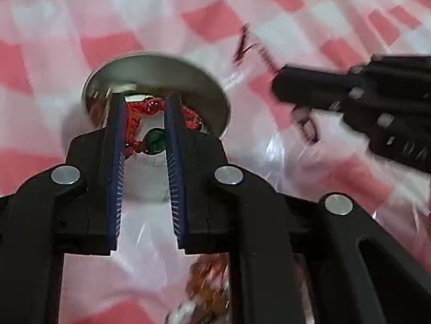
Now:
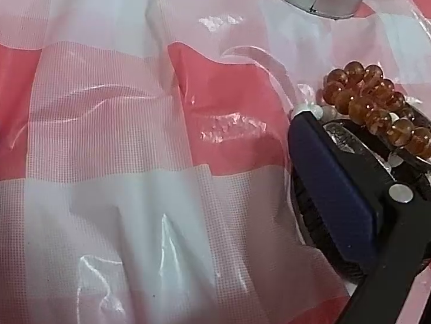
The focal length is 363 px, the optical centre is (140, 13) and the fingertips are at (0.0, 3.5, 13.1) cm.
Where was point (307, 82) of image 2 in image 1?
[174, 283]
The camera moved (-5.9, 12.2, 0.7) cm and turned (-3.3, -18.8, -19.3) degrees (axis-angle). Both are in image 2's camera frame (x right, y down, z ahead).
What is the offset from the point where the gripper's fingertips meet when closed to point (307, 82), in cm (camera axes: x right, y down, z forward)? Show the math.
Same point in image 1: (174, 283)
Lens distortion: too large to triangulate
Depth ≈ 16.1 cm
Right of the camera ≈ 8.1 cm
Down from the camera ≈ 3.4 cm
Offset = (right, down, depth) - fingertips = (8.1, 3.4, 16.1) - (0.0, 3.5, 13.1) = (8.1, -0.1, 3.0) cm
Between the fingers? no
